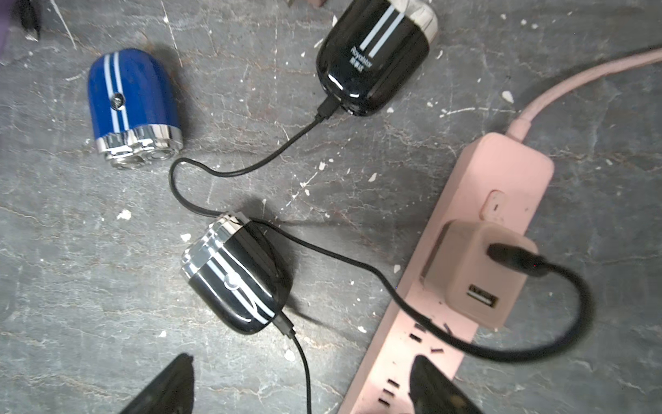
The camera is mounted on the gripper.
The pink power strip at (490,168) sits 17 cm from the camera.
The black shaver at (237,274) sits 16 cm from the camera.
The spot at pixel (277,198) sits 20 cm from the camera.
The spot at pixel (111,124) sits 16 cm from the camera.
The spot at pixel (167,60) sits 20 cm from the camera.
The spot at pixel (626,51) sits 20 cm from the camera.
